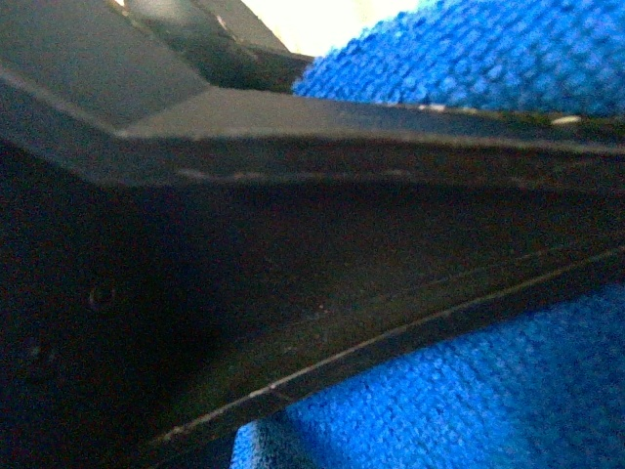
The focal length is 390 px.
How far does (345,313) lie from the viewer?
66 mm

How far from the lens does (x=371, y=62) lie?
6.1 cm

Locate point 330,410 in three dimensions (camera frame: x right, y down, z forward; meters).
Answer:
(0.003, 0.032, 0.072)

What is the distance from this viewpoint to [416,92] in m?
0.06

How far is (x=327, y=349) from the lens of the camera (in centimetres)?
6.3

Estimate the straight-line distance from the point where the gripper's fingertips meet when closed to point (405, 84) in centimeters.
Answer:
6.2

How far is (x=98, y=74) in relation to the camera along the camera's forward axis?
0.133 ft

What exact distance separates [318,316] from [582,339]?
41mm

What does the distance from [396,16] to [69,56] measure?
0.05m

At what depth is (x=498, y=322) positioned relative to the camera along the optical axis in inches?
2.44

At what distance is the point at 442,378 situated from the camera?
2.51 inches

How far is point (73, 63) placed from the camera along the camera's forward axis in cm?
3.9

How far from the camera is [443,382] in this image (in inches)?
2.51

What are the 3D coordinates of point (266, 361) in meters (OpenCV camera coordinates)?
(-0.008, 0.021, 0.065)

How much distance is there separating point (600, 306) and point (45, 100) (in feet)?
0.25

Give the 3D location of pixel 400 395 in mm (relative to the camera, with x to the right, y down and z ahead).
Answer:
(15, 27, 66)

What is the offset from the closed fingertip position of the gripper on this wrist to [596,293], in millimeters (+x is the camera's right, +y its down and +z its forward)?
(36, -14, -41)
